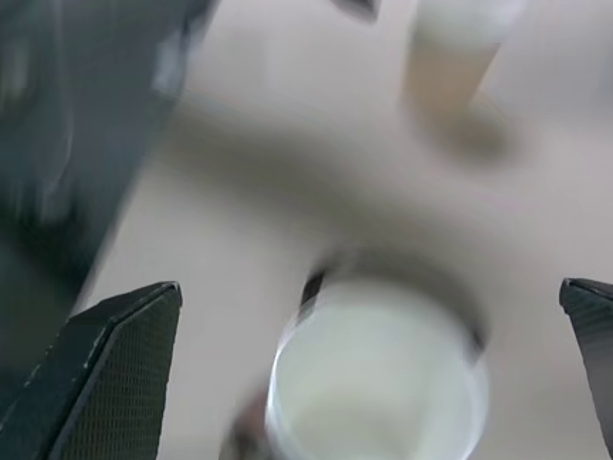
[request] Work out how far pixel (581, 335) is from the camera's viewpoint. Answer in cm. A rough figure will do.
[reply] 10
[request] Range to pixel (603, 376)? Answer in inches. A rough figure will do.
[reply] 3
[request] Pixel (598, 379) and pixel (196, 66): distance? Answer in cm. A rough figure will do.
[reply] 47
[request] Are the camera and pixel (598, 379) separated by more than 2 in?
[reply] Yes.
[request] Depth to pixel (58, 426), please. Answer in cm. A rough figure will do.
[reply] 6
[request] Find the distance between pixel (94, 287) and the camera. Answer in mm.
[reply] 353
